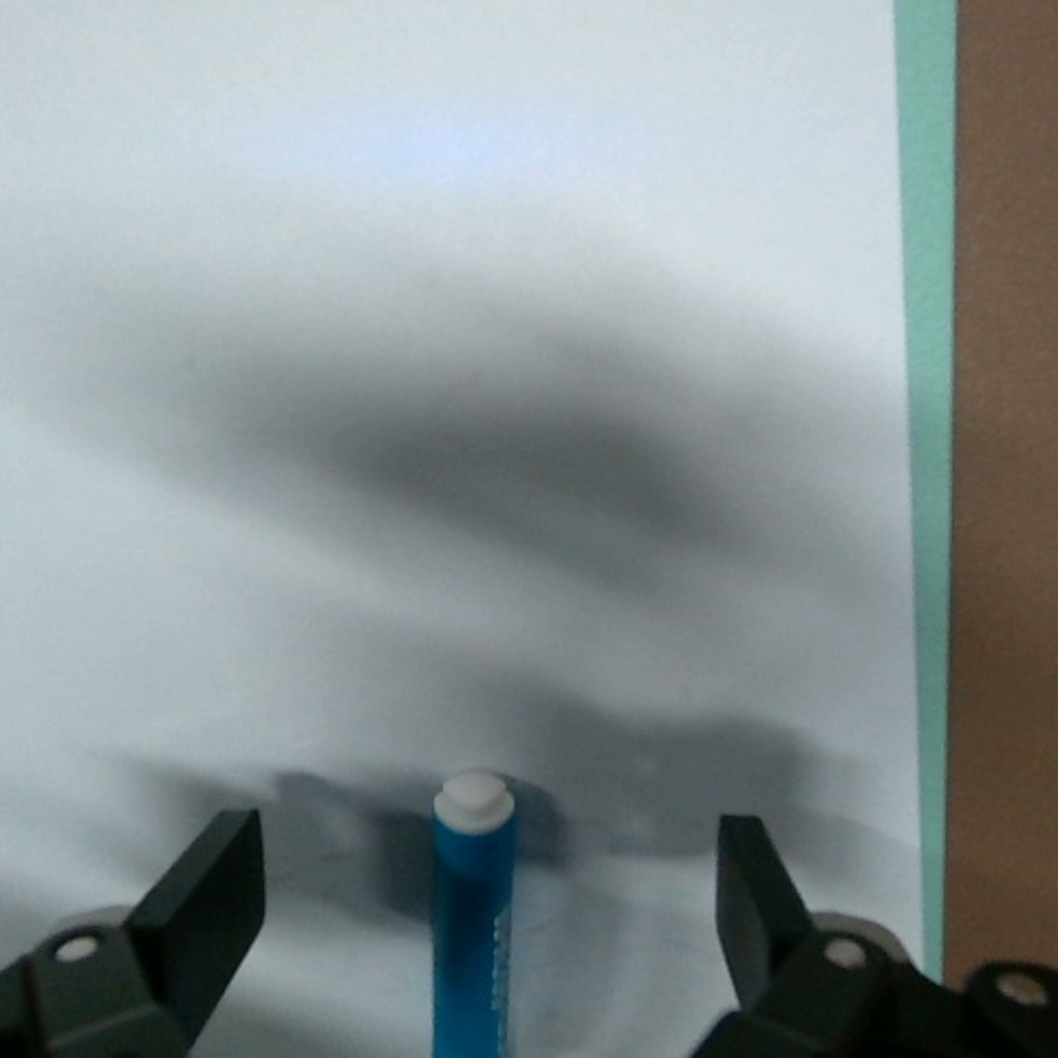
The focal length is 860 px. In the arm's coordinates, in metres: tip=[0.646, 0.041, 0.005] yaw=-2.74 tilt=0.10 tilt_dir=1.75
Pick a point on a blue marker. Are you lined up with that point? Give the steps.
Blue marker: pixel (472, 929)
Spot straight below the gripper: (498, 843)
Error right in the picture ~ -0.004 m
Error up in the picture ~ -0.016 m
Picture right, in the arm's axes = (cos(yaw), sin(yaw)) = (cos(-2.74), sin(-2.74)) = (-0.920, -0.391)
Picture up, in the arm's axes = (-sin(yaw), cos(yaw)) = (0.391, -0.920)
Move = error right * picture right + error up * picture up = -0.004 * (-0.920, -0.391) + (-0.016) * (0.391, -0.920) = (-0.003, 0.016) m
Goal = tip + move = (0.646, 0.041) + (-0.003, 0.016) = (0.643, 0.057) m
Distance to move = sqrt((-0.003)**2 + 0.016**2) = 0.016 m
Lined up (within 0.02 m)? 0.016 < 0.02, so yes
